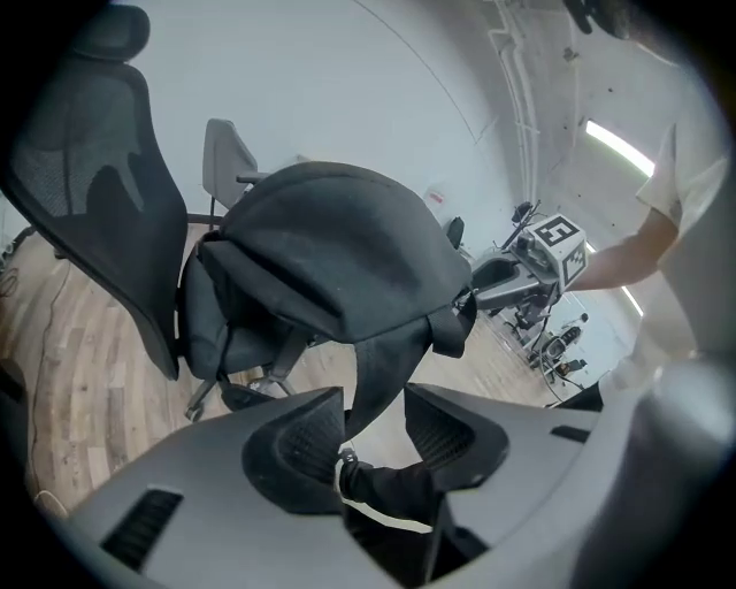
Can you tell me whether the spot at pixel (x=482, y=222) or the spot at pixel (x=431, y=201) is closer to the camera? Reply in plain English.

Looks like the spot at pixel (x=431, y=201).

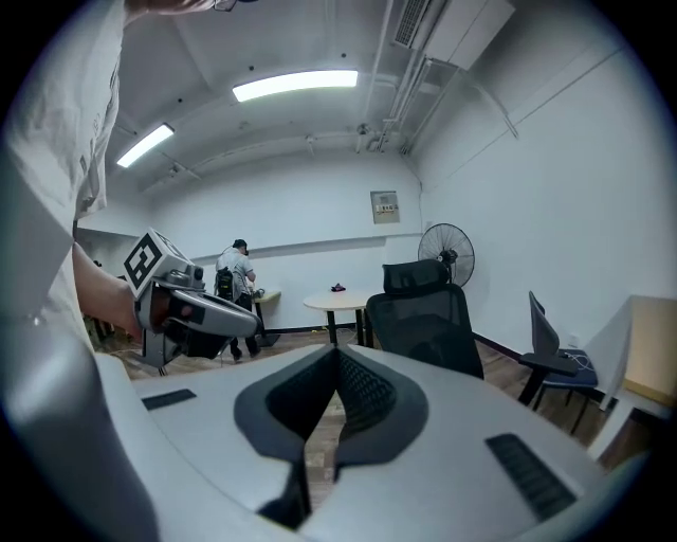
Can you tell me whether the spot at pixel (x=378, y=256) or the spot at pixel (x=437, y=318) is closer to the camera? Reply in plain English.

Looks like the spot at pixel (x=437, y=318).

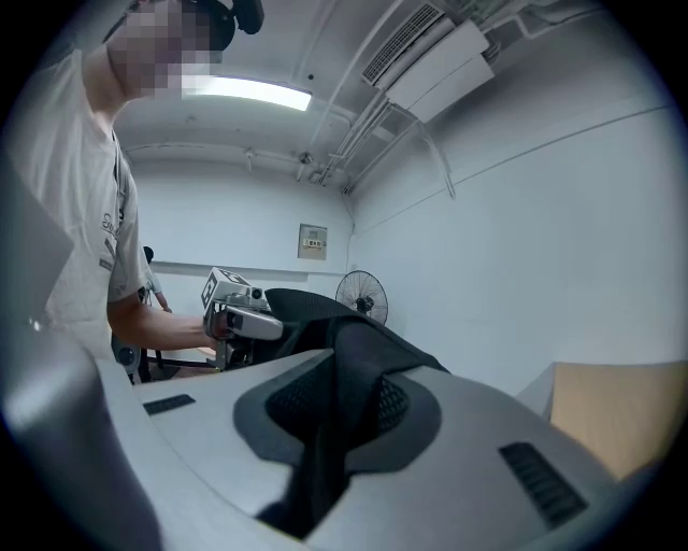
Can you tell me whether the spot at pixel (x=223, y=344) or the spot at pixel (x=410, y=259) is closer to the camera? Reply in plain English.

Looks like the spot at pixel (x=223, y=344).

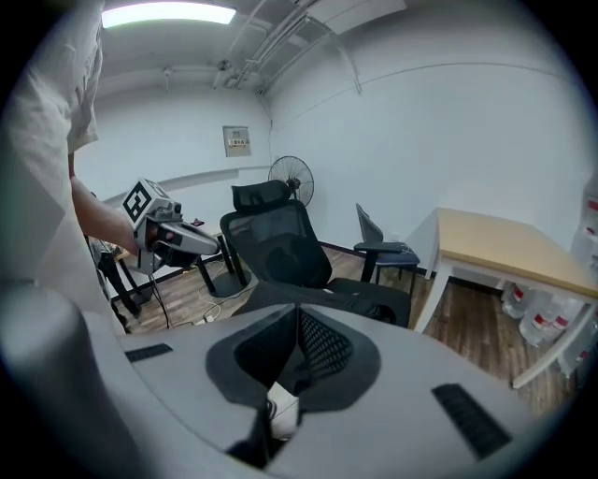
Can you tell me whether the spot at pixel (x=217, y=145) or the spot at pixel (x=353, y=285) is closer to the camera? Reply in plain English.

Looks like the spot at pixel (x=353, y=285).

